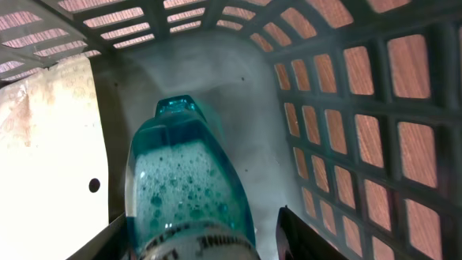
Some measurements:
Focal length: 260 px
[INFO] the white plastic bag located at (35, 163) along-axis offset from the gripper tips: 51 millimetres.
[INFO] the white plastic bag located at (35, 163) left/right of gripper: Left.
